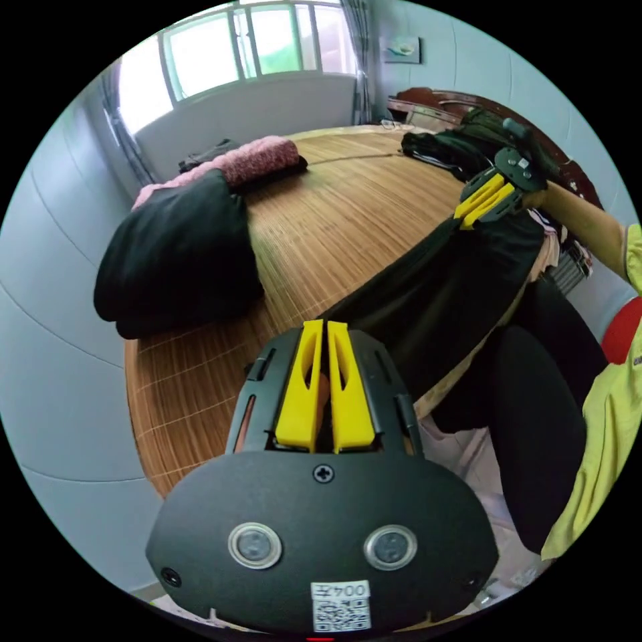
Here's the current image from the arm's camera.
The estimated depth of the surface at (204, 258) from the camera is 19.7 cm.
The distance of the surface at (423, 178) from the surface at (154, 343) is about 90.7 cm.
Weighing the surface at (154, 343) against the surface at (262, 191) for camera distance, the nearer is the surface at (154, 343).
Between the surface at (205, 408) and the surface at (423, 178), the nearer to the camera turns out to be the surface at (205, 408).
